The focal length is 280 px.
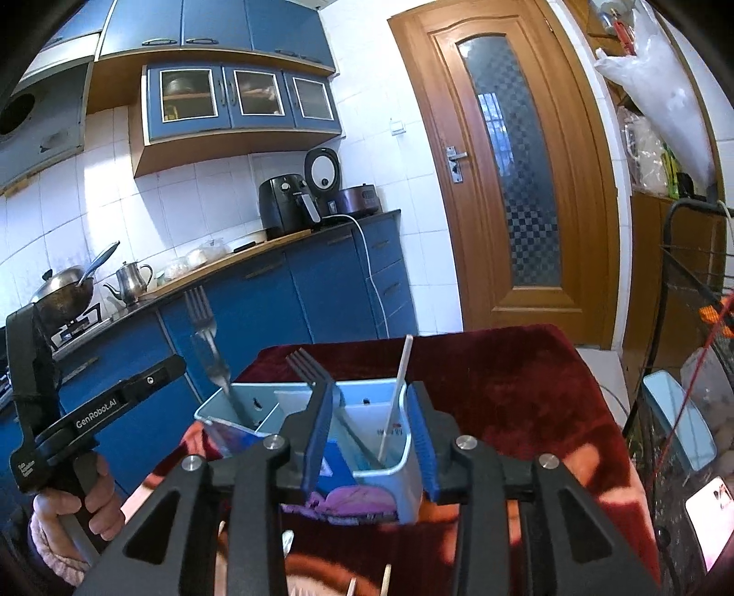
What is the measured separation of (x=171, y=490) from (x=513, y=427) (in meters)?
0.290

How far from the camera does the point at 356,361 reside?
0.458 meters

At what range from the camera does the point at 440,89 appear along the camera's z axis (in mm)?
968

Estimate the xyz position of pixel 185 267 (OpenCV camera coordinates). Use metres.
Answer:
(-0.678, -0.190, 0.875)

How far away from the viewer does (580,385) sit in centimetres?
25.5

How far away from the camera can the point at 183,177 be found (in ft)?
3.175

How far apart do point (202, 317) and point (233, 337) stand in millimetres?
572

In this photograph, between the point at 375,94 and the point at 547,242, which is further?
the point at 375,94

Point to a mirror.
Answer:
[679, 422]

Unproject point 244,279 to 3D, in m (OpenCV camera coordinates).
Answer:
(-0.370, -0.117, 0.782)

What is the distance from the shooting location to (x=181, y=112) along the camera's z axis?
0.655 meters

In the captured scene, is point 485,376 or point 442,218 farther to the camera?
point 442,218

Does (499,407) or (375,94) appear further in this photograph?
(375,94)

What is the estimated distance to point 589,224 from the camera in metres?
0.906

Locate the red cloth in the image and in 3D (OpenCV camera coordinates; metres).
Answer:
[505,376], at (0.176, 0.074, 0.324)

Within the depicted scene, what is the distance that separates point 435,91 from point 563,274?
3.480ft

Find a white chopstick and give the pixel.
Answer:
(396, 394)

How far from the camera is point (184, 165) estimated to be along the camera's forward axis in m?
0.958

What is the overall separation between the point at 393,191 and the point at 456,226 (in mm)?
391

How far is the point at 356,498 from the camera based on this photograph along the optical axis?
17.3 cm
